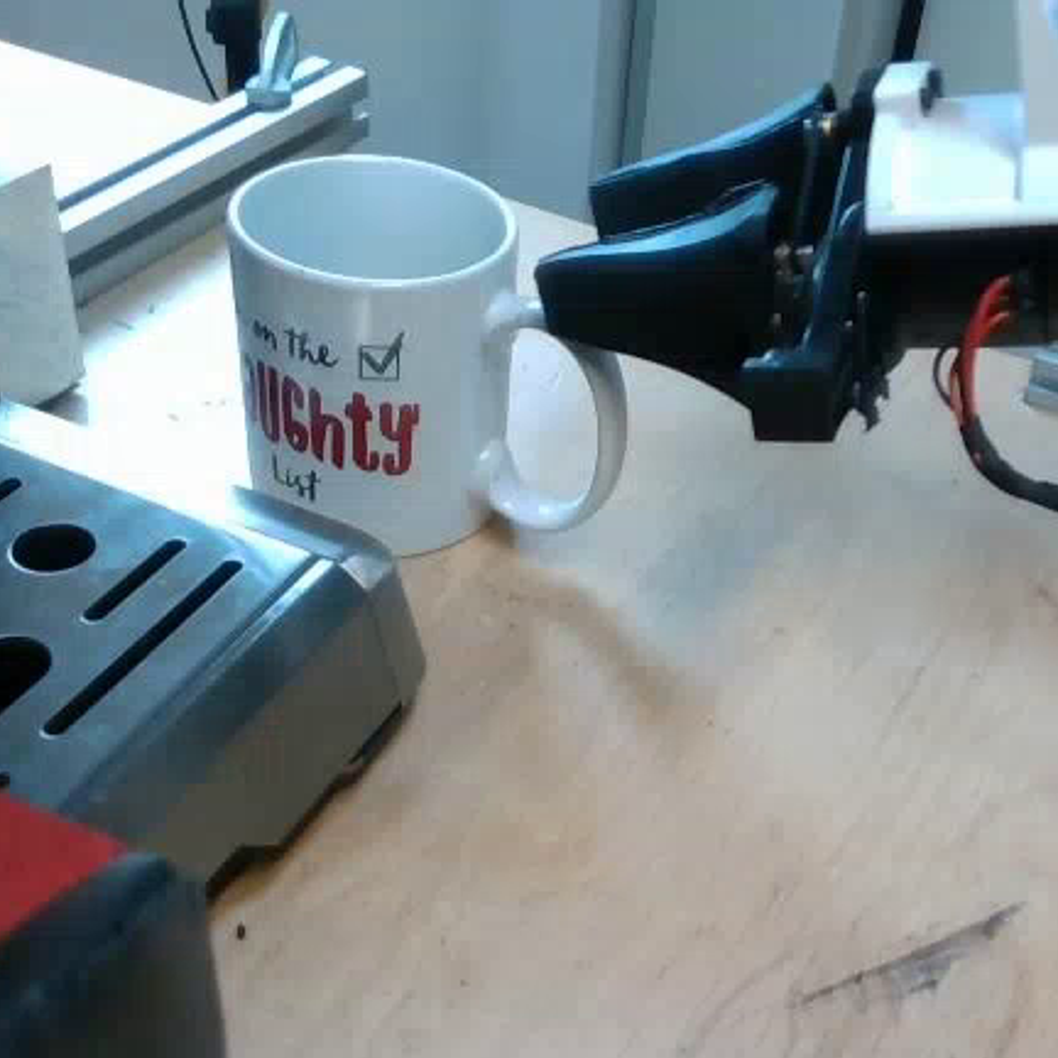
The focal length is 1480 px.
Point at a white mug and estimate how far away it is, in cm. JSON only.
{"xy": [375, 344], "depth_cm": 40.4}
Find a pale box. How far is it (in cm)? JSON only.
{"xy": [6, 275], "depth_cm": 45.4}
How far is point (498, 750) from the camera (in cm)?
39.9
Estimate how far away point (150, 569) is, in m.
0.35
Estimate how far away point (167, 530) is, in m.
0.36
